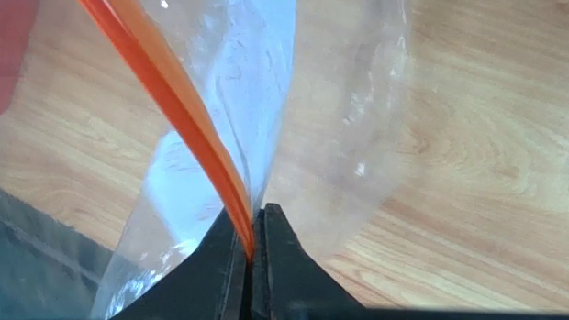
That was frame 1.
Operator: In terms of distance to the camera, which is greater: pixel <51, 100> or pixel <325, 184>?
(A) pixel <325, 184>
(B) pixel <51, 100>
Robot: (B)
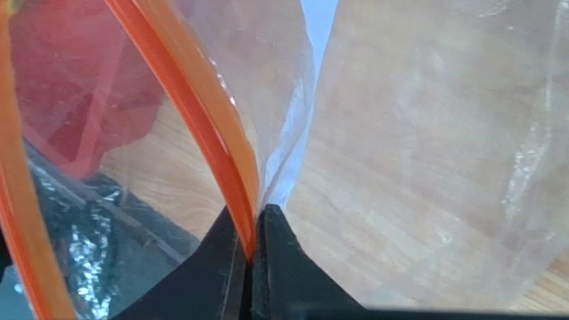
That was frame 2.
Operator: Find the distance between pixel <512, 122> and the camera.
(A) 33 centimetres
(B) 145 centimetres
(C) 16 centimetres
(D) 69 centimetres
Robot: (A)
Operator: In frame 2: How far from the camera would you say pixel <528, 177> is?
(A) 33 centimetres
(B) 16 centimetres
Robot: (A)
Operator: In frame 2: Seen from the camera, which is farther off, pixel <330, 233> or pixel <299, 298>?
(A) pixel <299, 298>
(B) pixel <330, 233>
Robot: (B)
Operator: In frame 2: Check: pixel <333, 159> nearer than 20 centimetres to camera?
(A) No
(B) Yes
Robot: (A)
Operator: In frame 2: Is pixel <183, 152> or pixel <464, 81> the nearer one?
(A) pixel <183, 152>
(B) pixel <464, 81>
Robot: (B)
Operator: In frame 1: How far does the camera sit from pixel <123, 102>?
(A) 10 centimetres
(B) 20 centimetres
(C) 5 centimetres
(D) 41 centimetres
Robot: (D)
